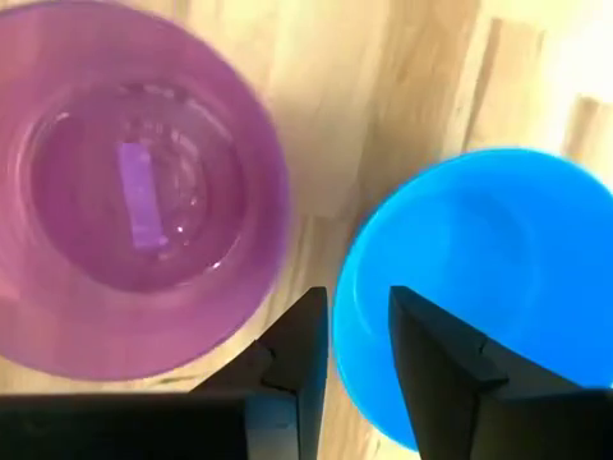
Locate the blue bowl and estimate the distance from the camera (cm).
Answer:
(497, 294), 19.7 cm

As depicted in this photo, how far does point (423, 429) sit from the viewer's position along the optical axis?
0.079m

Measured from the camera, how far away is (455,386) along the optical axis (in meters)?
0.065

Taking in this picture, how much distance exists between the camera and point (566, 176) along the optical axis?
14.5 cm

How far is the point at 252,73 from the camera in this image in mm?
169

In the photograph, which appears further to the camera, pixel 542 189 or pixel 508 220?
pixel 508 220

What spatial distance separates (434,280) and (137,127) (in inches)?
5.78

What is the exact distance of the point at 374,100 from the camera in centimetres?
17.5

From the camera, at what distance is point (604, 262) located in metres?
0.161

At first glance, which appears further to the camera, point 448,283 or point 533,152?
point 448,283

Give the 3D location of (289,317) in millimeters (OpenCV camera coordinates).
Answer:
(-3, 18, 84)

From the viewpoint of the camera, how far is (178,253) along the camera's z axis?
0.181 metres

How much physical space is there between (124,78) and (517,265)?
0.191 meters

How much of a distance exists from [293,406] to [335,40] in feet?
0.504

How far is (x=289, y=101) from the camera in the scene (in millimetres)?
172

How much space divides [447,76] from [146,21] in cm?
12.4

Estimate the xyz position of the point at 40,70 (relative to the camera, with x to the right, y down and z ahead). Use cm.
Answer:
(-10.2, -6.1, 16.2)

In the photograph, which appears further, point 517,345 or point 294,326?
point 517,345
